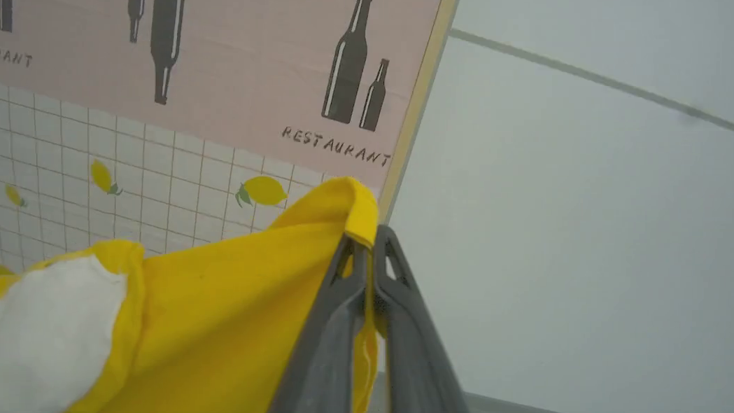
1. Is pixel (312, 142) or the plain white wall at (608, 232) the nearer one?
pixel (312, 142)
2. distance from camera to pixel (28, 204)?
59.0 centimeters
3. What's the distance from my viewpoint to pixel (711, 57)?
65.2 centimeters
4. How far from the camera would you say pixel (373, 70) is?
52.2 centimeters
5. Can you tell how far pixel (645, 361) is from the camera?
89.9 centimeters
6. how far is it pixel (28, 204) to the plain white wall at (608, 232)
117.3 centimeters
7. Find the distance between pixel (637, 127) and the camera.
70.1 centimeters
